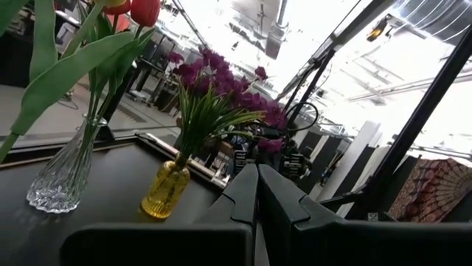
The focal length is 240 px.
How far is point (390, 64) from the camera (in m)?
3.559
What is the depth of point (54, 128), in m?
2.454
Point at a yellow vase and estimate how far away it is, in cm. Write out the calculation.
Position in the image: (166, 189)
Opposite edges: (151, 216), (178, 166)
Size in the image = √((178 - 151)² + (216 - 166)²) = 57 px
Actual size ≈ 10.7 cm
Distance from the camera = focal length × actual size / size in the image = 240 × 10.7 / 57 = 45.1 cm
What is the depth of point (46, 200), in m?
0.329
